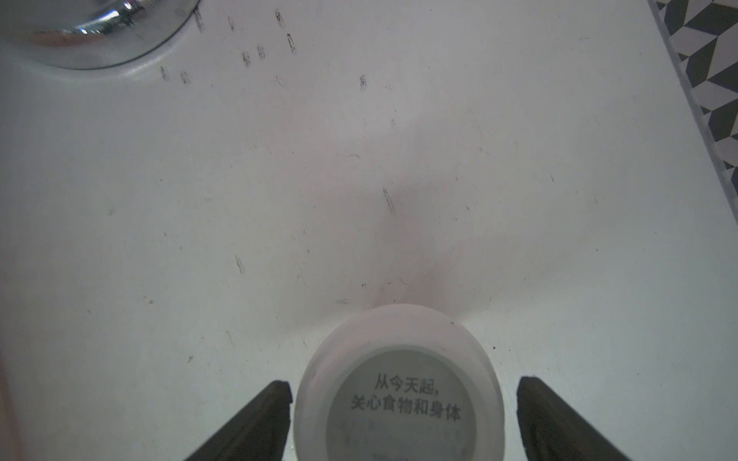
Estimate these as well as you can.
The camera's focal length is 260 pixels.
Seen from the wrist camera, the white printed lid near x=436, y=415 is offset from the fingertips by 0.012 metres to the right.
